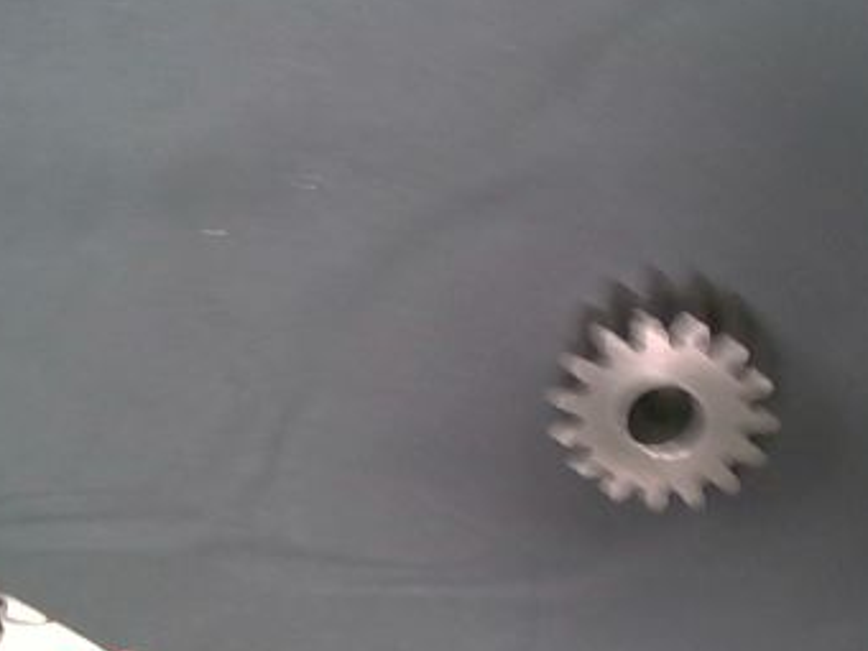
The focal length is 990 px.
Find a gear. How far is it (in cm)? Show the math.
Position in the image: (665, 394)
Edges: (561, 409), (772, 394)
Size in pixels = sqrt((772 - 561)^2 + (409 - 394)^2) = 212 px
Actual size ≈ 4.0 cm
Depth = focal length * actual size / size in pixels = 990 * 4.0 / 212 = 18.7 cm
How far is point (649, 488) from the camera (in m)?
0.20
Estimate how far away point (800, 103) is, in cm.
17.6
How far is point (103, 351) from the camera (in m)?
0.22
